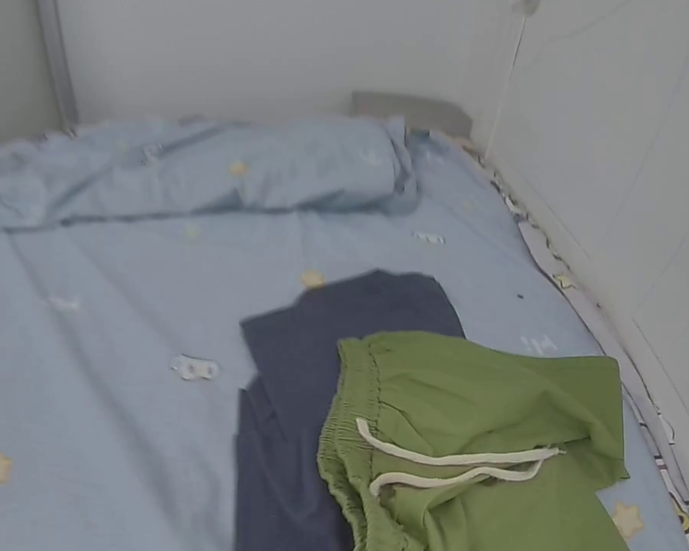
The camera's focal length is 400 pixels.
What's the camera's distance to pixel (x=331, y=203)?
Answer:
roughly 681 millimetres
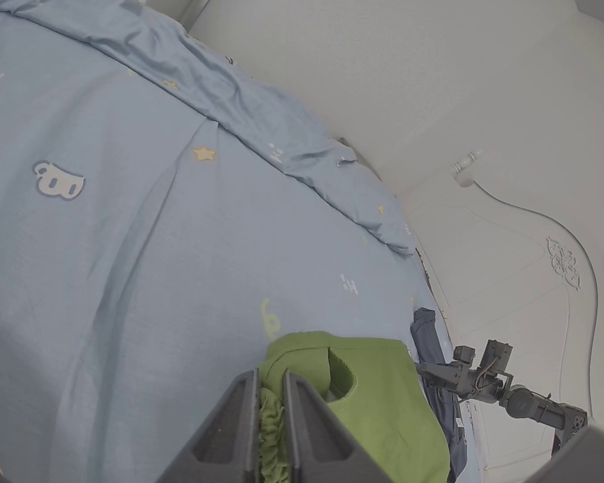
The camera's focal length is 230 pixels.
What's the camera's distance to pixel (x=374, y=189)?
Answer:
roughly 705 millimetres
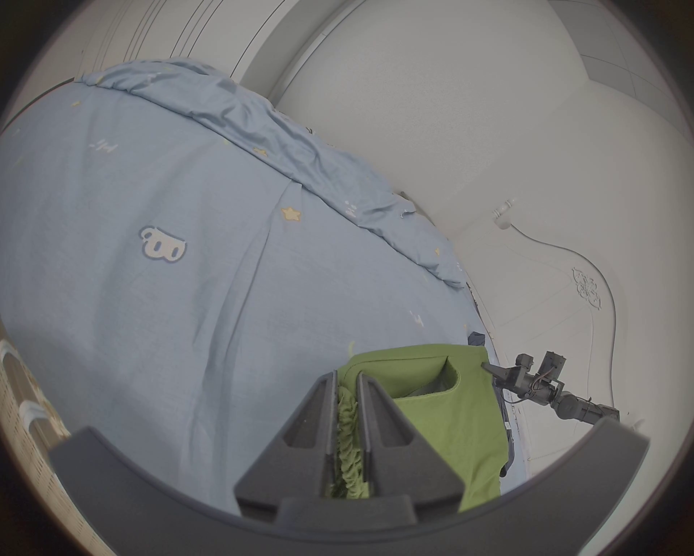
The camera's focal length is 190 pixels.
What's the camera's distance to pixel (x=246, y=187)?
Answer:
roughly 245 millimetres
